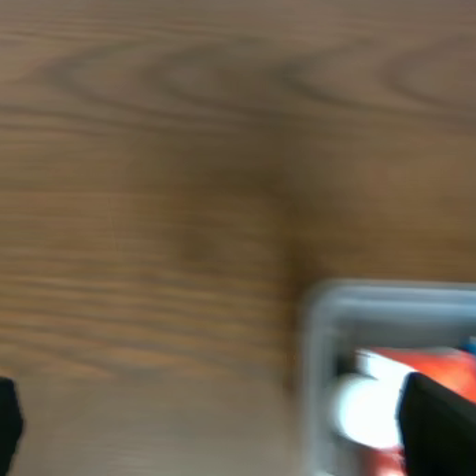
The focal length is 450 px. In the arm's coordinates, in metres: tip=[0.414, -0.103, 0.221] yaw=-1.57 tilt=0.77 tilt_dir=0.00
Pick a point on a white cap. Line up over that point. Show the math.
White cap: at (360, 408)
Going straight down, the gripper lands at: (196, 388)
Error right in the picture ≈ 0.102 m
Error up in the picture ≈ -0.010 m
Picture right, in the arm's axes = (cos(yaw), sin(yaw)) = (cos(-1.57), sin(-1.57)) = (0.001, -1.000)
Picture up, in the arm's axes = (-sin(yaw), cos(yaw)) = (1.000, 0.001)
Move = error right × picture right + error up × picture up = 0.102 × (0.001, -1.000) + (-0.010) × (1.000, 0.001) = (-0.010, -0.102) m
Target = tip + move = (0.414, -0.103) + (-0.010, -0.102) = (0.404, -0.205) m
Distance to move = √((-0.010)² + (-0.102)²) = 0.102 m
Already lined up (within 0.02 m)? 0.102 ≥ 0.02, so no
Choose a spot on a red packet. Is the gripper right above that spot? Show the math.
Red packet: at (456, 369)
Going straight down, the gripper lands at: (196, 388)
Error right in the picture ≈ 0.164 m
Error up in the picture ≈ 0.013 m
Picture right, in the arm's axes = (cos(yaw), sin(yaw)) = (cos(-1.57), sin(-1.57)) = (0.001, -1.000)
Picture up, in the arm's axes = (-sin(yaw), cos(yaw)) = (1.000, 0.001)
Move = error right × picture right + error up × picture up = 0.164 × (0.001, -1.000) + 0.013 × (1.000, 0.001) = (0.013, -0.164) m
Target = tip + move = (0.414, -0.103) + (0.013, -0.164) = (0.427, -0.267) m
Distance to move = √(0.013² + (-0.164)²) = 0.165 m
Lined up (within 0.02 m)? 0.165 ≥ 0.02, so no
